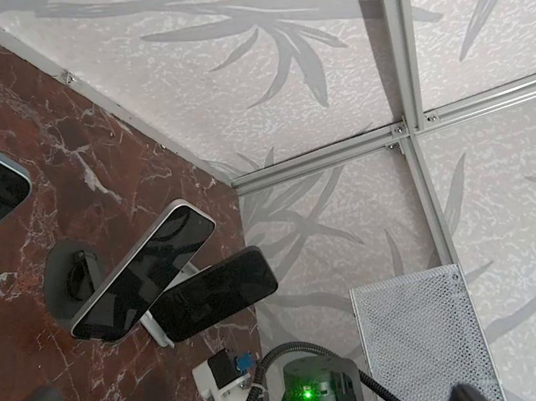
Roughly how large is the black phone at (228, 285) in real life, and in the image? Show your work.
Real size ~ 14.6 cm
Edge pixels: (158, 323), (268, 265)
Size in pixels = sqrt((268 - 158)**2 + (323 - 265)**2) = 124 px
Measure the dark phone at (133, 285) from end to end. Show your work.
Real size ~ 14.7 cm
Edge pixels: (89, 338), (198, 211)
Size in pixels = sqrt((198 - 89)**2 + (338 - 211)**2) = 167 px
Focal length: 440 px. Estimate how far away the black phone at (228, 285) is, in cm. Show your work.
Distance from the camera = focal length * real size / size in pixels = 440 * 14.6 / 124 = 51.8 cm
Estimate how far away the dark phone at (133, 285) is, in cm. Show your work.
Distance from the camera = focal length * real size / size in pixels = 440 * 14.7 / 167 = 38.7 cm
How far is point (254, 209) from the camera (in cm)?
95.5
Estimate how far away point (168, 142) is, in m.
0.722
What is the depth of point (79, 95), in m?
0.526
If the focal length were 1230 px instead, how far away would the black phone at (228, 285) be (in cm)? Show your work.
Distance from the camera = focal length * real size / size in pixels = 1230 * 14.6 / 124 = 144.8 cm
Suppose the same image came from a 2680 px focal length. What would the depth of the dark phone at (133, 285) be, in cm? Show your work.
Distance from the camera = focal length * real size / size in pixels = 2680 * 14.7 / 167 = 235.9 cm
